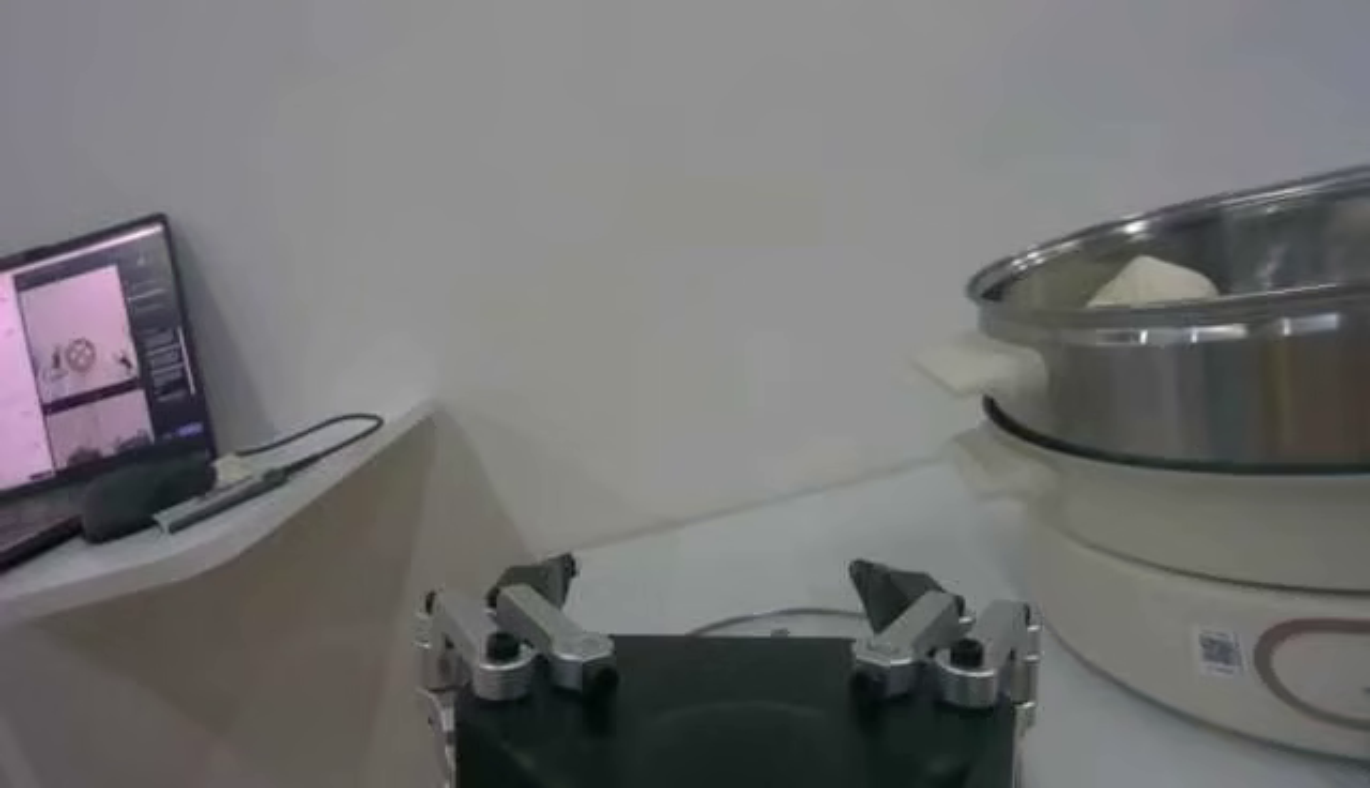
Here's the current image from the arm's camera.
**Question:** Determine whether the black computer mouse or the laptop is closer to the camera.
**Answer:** The black computer mouse

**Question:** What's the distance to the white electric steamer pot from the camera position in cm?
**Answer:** ~29.2 centimeters

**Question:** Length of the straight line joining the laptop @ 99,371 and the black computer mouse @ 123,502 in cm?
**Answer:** ~30.2 centimeters

